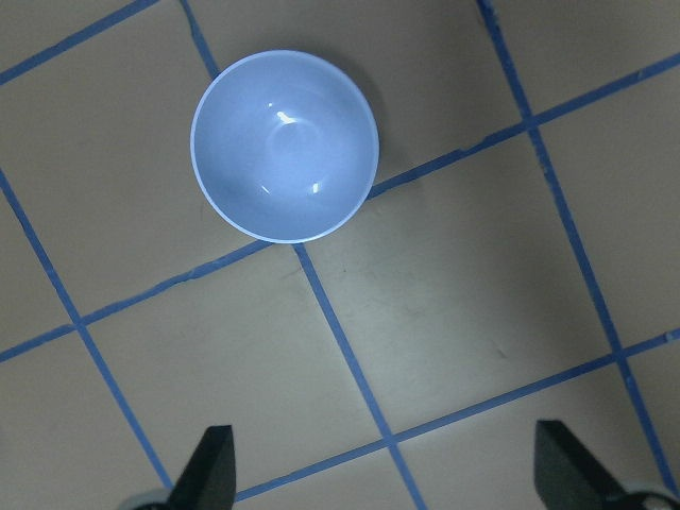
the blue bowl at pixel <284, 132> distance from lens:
18 in
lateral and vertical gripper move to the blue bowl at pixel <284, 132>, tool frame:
3 in to the left; 5 in up
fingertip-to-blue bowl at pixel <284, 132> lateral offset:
3 in to the left
